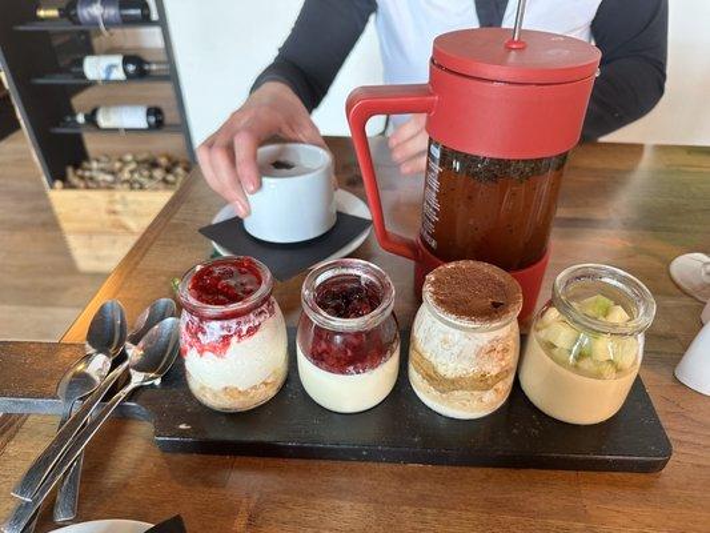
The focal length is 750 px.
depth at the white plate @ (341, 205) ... 65.7 cm
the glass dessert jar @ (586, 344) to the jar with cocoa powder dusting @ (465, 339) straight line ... 7.3 cm
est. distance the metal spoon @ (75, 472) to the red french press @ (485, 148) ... 29.9 cm
